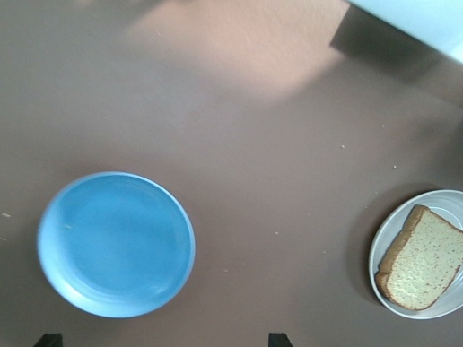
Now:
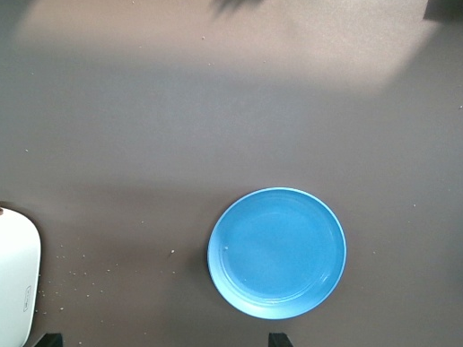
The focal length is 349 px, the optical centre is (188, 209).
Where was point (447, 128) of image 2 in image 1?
[325, 164]
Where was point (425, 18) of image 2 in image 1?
[331, 45]
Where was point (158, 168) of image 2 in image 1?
[8, 115]
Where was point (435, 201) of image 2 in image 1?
[297, 234]
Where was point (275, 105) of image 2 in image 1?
[158, 85]
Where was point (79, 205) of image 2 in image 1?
out of view
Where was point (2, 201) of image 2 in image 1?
out of view
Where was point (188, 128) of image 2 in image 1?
[54, 81]
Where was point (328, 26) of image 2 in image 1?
[235, 18]
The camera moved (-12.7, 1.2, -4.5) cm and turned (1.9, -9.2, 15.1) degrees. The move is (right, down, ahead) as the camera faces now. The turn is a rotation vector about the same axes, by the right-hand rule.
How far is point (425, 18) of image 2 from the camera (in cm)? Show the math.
Match in image 1: (331, 45)
Lens distortion: small
With the camera's turn undone = (331, 45) rotated by (-1.9, 9.2, -15.1) degrees = (347, 7)
Shift in x = 347 - 425 = -78 px
Pixels from centre = 347 - 188 = 159 px
Depth = (focal length * move right - pixels from centre * move ahead) / shift = (349 * (-12.7) - 159 * (-4.5)) / (-78) = (-4432.3 - (-715.5)) / (-78) = -3716.8 / (-78) = 47.7 cm
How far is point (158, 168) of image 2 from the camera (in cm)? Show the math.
Match in image 1: (8, 115)
Lens distortion: small
With the camera's turn undone = (8, 115) rotated by (-1.9, 9.2, -15.1) degrees = (59, 172)
Shift in x = 59 - 158 = -99 px
Pixels from centre = 59 - 188 = -129 px
Depth = (focal length * move right - pixels from centre * move ahead) / shift = (349 * (-12.7) - (-129) * (-4.5)) / (-99) = (-4432.3 - 580.5) / (-99) = -5012.8 / (-99) = 50.6 cm
